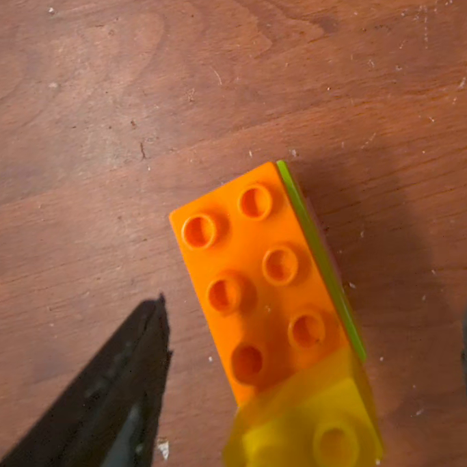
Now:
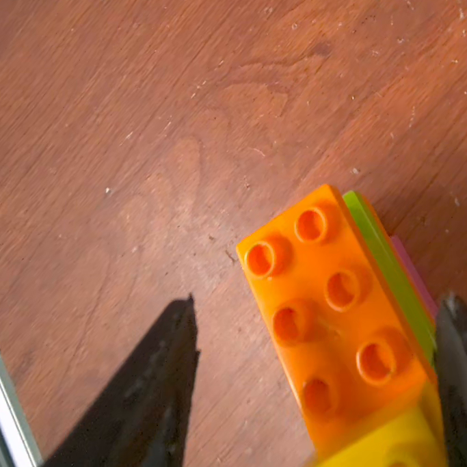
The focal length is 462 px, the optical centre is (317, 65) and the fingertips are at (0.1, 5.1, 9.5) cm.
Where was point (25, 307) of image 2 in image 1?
out of view
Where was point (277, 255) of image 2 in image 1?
[216, 230]
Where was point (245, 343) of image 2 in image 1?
[118, 231]
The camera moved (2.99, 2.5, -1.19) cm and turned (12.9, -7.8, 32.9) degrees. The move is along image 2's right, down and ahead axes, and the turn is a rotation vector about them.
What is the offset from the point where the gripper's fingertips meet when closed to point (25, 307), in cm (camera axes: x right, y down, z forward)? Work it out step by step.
Match in image 1: out of view, so can't triangulate
Depth ≈ 21.9 cm
Right of the camera ≈ -13.8 cm
Down from the camera ≈ 10.7 cm
From the fingertips = (right, down, depth) - fingertips = (-13.8, 10.7, 21.9) - (0.1, 5.1, 9.5) = (-13.9, 5.6, 12.4) cm
If I closed now, would that point be between the fingertips? no
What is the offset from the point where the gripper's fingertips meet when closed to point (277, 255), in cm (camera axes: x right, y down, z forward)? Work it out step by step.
Match in image 1: (216, 230)
Lens distortion: small
With the camera's turn undone = (216, 230) rotated by (-12.9, 7.8, -32.9) degrees = (418, 368)
Shift in x = 418 - 277 = 141 px
Pixels from centre = 418 - 317 = 101 px
Depth = (focal length * move right - pixels from centre * move ahead) / shift = (462 * 2.99 - 101 * (-1.19)) / 141 = (1381.38 - (-120.19)) / 141 = 1501.57 / 141 = 10.6 cm
Right of the camera ≈ -0.9 cm
Down from the camera ≈ 4.1 cm
From the fingertips = (right, down, depth) - fingertips = (-0.9, 4.1, 10.6) - (0.1, 5.1, 9.5) = (-1.0, -1.0, 1.1) cm
If I closed now, would that point be between the fingertips? maybe
